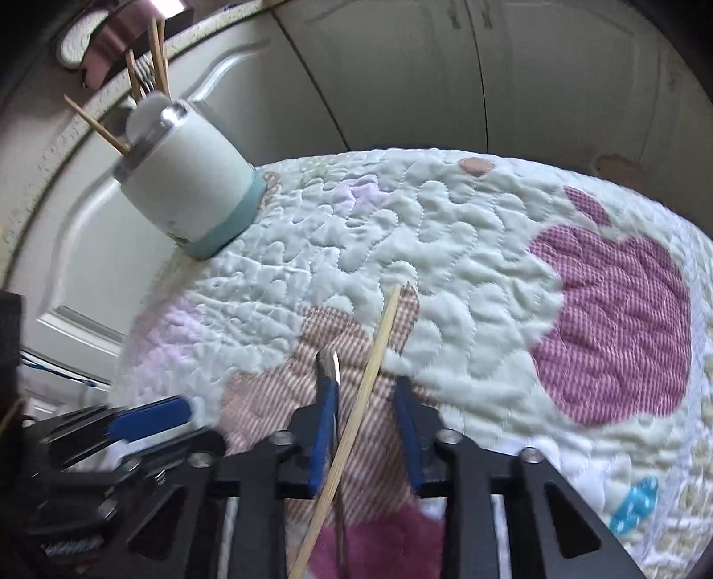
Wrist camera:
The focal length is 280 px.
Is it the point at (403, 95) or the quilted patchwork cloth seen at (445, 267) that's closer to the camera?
the quilted patchwork cloth seen at (445, 267)

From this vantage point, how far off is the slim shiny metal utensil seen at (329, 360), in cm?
14.0 centimeters

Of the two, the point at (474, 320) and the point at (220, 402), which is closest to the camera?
the point at (474, 320)

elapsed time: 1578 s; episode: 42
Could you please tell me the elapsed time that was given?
1578 s

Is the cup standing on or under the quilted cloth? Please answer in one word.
On

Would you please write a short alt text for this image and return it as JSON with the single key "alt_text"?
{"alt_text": "Robot gripper above a wooden stick and a metal utensil on a quilted floral cloth, with a utensil cup nearby"}

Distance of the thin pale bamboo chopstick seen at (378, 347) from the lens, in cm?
13.4 centimeters

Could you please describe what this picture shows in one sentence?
A black gripper with blue pads reaches over a pale wooden stick and a slim metal utensil on a quilted floral cloth, with a white and teal cup of utensils standing near pale cabinet doors.

